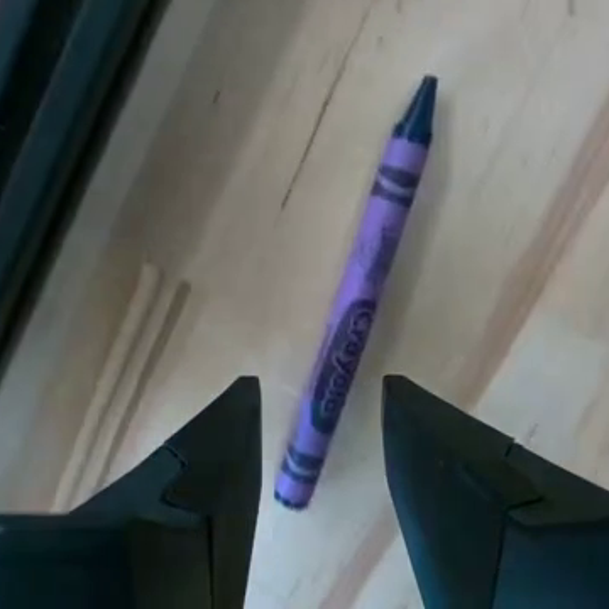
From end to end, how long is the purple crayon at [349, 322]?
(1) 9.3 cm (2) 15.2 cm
1
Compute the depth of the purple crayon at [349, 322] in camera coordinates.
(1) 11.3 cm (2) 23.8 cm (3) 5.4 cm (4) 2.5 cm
1
